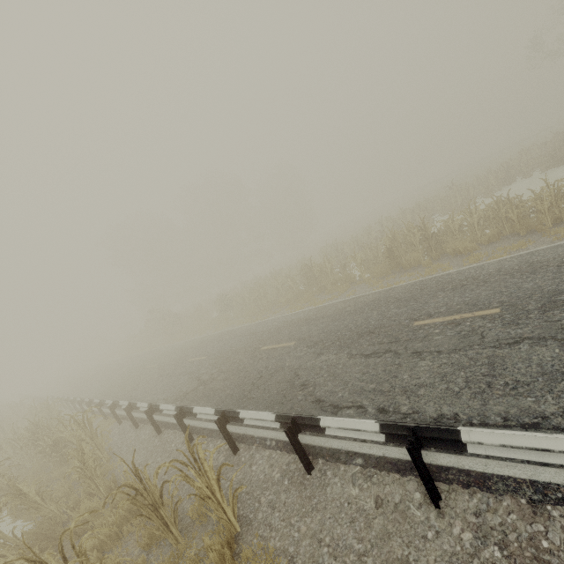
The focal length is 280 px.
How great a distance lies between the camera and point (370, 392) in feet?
18.0

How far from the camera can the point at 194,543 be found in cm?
421

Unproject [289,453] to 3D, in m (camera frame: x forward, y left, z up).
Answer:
(5.25, -0.14, -3.19)

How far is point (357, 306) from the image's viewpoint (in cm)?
1037

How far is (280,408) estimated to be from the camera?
651cm

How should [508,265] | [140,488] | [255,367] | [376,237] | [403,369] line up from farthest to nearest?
[376,237] > [255,367] > [508,265] > [403,369] > [140,488]

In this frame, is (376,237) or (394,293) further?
(376,237)

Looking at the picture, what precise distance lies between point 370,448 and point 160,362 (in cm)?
1636

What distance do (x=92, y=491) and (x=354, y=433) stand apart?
681cm

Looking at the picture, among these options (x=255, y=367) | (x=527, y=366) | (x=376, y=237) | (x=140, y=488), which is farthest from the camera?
(x=376, y=237)

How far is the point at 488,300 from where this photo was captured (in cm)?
643

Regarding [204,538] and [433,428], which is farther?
[204,538]

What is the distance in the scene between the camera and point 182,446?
7402 millimetres

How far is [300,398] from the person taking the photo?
21.2 ft

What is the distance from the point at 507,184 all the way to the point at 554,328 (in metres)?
20.9

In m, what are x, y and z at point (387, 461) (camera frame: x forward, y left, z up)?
(4.05, -1.51, -2.58)

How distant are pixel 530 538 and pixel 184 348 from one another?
717 inches

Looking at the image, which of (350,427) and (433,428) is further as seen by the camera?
(350,427)

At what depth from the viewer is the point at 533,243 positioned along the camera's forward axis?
878 cm

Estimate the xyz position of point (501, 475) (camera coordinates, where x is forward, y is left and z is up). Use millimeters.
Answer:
(3184, -2482, -2184)

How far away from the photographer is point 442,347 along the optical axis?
562 centimetres
